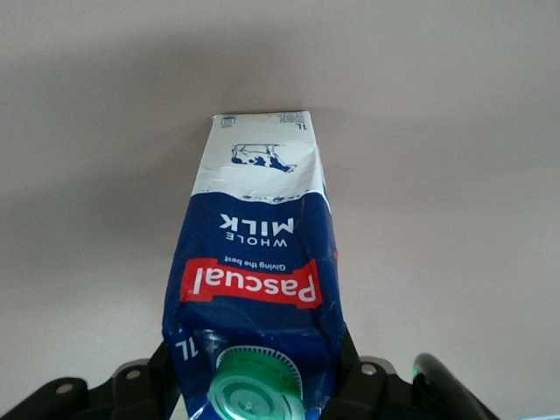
how far apart the spot at (x=43, y=253) and the carton near (x=255, y=280)
Don't guess: give 'n/a' if it isn't shown. 31.0 cm
